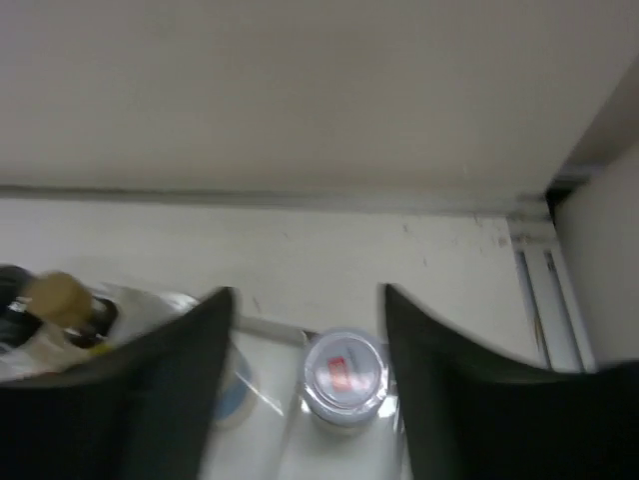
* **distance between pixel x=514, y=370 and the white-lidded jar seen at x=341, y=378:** 19.2 centimetres
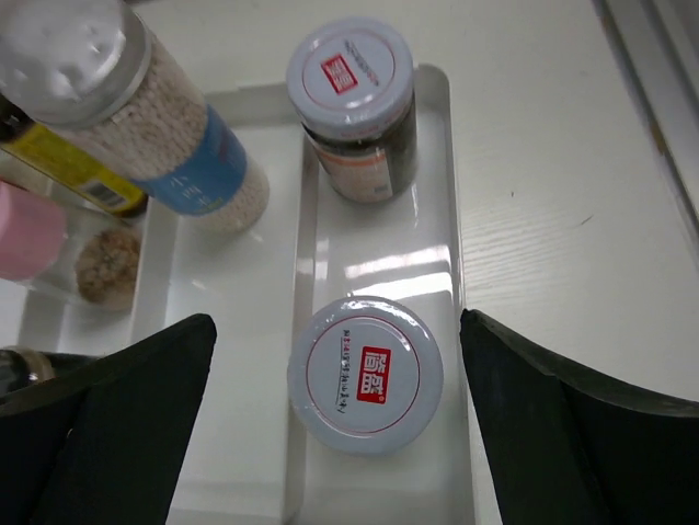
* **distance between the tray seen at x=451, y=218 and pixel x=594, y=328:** 9.9 centimetres
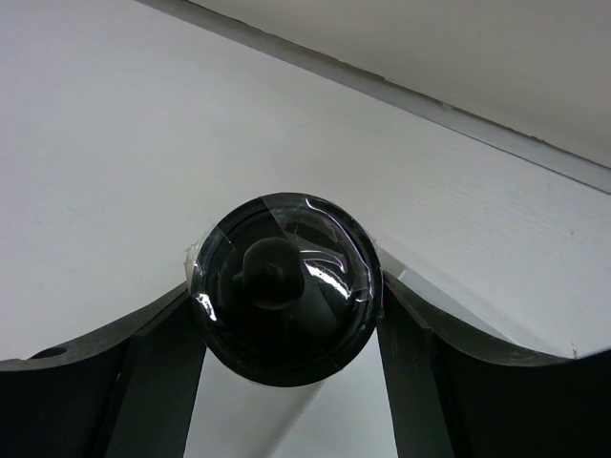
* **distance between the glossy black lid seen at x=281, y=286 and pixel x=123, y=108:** 26.0 centimetres
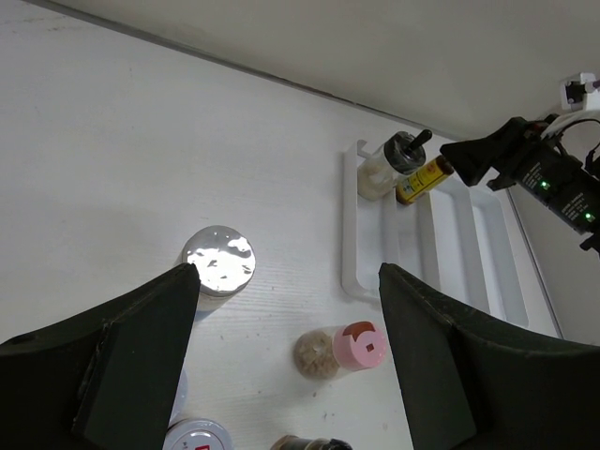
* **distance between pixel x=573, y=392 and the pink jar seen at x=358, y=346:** 32.2 centimetres
